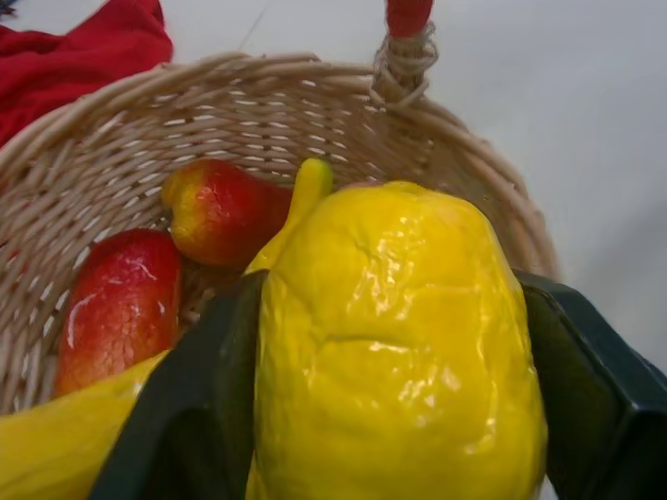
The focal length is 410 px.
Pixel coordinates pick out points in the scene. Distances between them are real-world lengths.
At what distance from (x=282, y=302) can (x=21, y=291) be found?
141 mm

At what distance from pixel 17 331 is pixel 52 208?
50 mm

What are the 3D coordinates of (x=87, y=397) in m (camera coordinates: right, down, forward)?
(-0.067, 0.040, 0.110)

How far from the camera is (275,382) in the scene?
68 millimetres

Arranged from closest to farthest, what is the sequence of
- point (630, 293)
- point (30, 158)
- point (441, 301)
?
1. point (441, 301)
2. point (30, 158)
3. point (630, 293)

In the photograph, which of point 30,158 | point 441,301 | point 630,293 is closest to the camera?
point 441,301

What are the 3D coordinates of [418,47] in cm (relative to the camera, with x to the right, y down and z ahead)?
(2.9, -7.0, 14.0)

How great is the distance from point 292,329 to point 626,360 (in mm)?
52

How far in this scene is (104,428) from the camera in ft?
0.324

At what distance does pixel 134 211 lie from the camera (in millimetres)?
197

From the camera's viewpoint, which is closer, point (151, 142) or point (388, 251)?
point (388, 251)

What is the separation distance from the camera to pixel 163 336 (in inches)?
6.74

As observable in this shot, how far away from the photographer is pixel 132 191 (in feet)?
0.628

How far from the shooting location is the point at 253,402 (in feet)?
0.237

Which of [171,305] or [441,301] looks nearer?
[441,301]

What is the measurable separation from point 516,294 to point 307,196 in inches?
3.30

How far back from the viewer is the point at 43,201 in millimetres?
162

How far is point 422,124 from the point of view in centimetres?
16.2

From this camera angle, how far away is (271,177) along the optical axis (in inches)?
8.65

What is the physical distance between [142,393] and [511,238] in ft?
0.412

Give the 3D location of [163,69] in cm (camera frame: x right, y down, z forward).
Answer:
(-6.9, -7.4, 16.4)

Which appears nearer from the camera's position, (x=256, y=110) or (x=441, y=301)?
(x=441, y=301)
